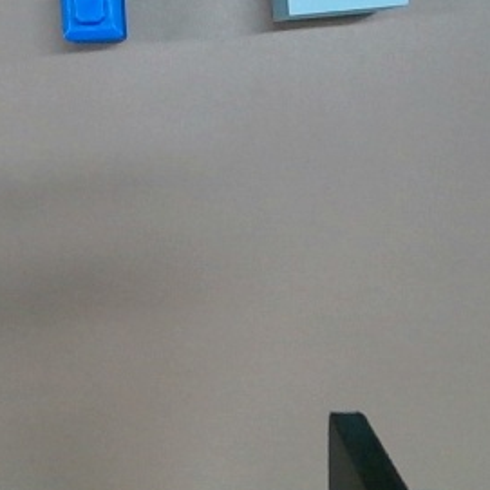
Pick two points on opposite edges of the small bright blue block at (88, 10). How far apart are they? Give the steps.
Physical size ≈ 4.6 cm
Endpoints: (63, 12), (124, 8)
Apparent size = √((124 − 63)² + (12 − 8)²) = 61 px
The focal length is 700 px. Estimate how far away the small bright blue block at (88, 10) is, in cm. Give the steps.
Depth = focal length × physical size / apparent size = 700 × 4.6 / 61 = 52.8 cm
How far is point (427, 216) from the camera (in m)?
0.616
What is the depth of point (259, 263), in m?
0.621
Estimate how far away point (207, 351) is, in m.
0.631
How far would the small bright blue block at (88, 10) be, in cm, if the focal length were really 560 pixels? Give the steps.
Depth = focal length × physical size / apparent size = 560 × 4.6 / 61 = 42.2 cm
